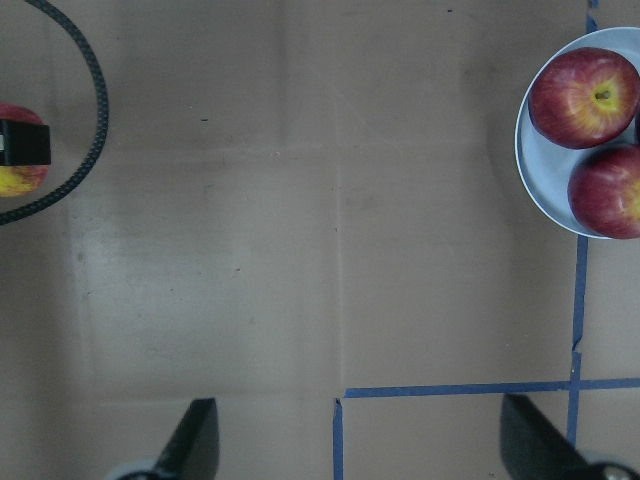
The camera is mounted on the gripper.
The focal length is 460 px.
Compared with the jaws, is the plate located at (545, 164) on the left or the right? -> right
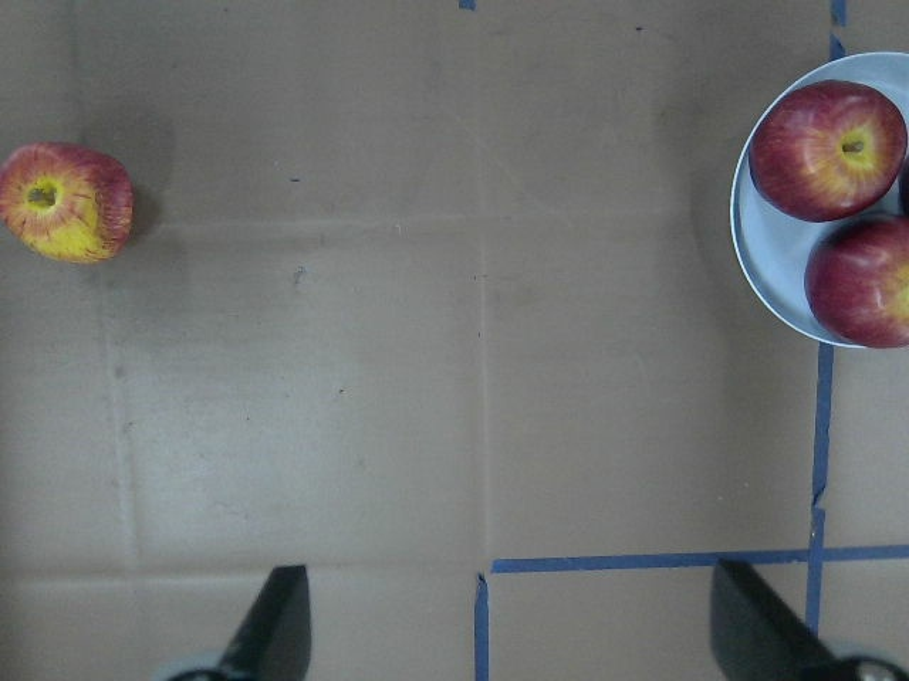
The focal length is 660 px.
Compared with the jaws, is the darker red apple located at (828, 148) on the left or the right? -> right
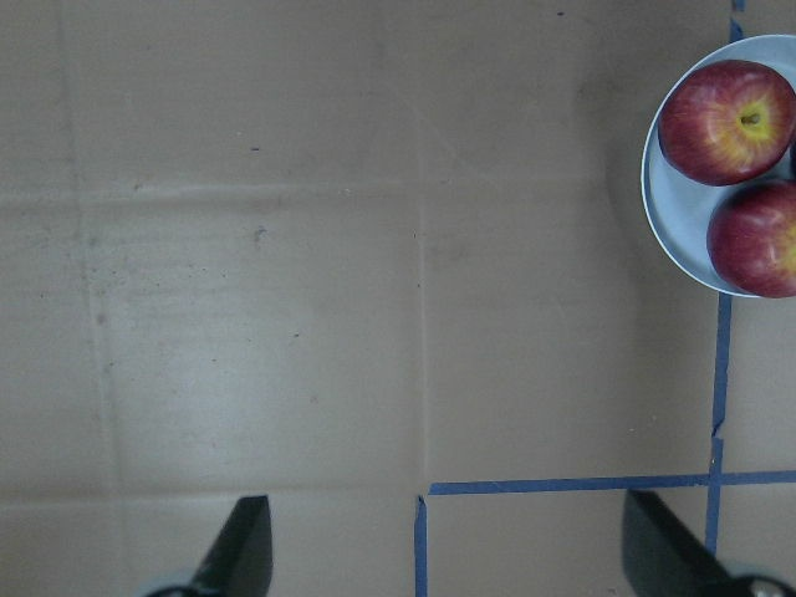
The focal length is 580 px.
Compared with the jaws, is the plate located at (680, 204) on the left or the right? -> right
